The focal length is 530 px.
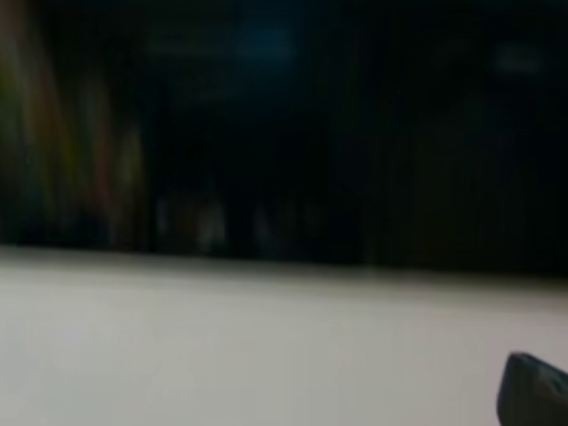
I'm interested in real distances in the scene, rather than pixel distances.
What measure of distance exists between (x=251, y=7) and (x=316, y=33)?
0.090 m

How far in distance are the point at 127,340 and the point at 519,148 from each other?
0.563m

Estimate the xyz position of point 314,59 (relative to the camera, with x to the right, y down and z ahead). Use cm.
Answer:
(3.8, -19.7, 68.8)

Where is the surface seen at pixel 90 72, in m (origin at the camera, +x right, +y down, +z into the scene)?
(-0.253, -0.184, 0.665)

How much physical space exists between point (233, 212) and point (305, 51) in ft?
0.743

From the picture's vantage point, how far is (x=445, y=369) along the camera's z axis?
714 millimetres

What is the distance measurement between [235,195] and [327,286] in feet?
0.554

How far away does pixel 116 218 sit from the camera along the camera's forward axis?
672mm

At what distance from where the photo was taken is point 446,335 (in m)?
0.714

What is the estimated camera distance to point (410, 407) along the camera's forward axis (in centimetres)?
71.1

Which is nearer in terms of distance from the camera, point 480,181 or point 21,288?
point 21,288

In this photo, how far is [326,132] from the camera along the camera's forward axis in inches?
27.23

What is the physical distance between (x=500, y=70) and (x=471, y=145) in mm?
101

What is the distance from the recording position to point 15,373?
66.1 centimetres

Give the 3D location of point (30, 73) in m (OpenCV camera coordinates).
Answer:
(-0.333, -0.183, 0.658)

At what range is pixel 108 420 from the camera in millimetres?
673

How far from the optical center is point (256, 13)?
2.229 feet

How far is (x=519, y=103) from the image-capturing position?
27.95 inches

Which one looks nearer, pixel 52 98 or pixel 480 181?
pixel 52 98

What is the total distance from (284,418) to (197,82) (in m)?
0.454

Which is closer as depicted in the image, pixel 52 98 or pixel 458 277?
pixel 52 98
